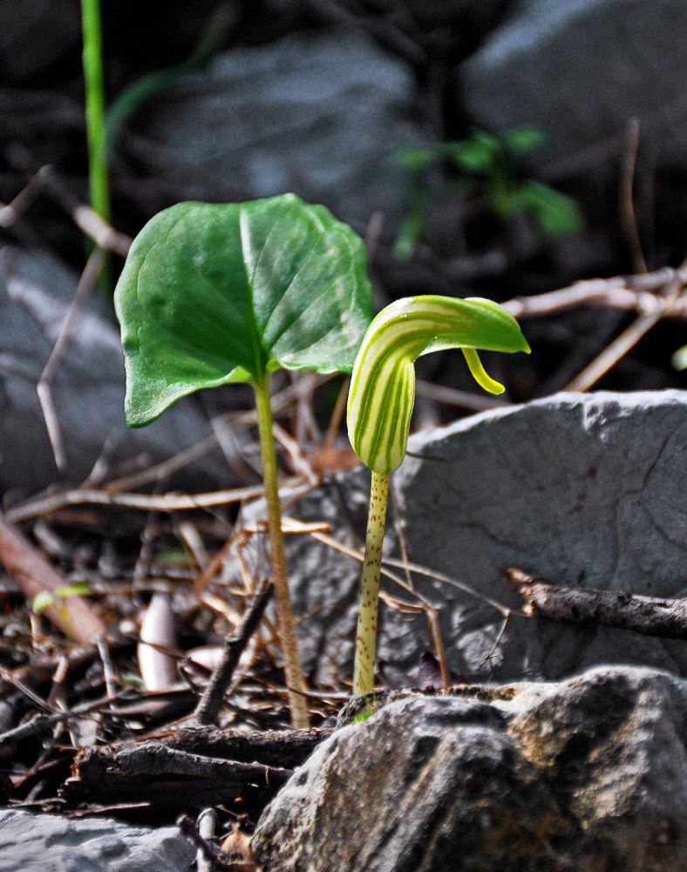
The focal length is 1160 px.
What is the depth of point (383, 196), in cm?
41.7
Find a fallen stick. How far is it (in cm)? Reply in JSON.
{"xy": [191, 769], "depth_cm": 19.4}
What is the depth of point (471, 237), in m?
0.428
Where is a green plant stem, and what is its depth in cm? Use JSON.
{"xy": [279, 559], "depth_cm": 21.7}
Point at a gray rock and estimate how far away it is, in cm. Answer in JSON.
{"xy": [289, 126], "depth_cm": 43.2}
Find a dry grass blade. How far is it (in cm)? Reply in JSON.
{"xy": [62, 351], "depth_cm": 32.8}
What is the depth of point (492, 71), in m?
0.429
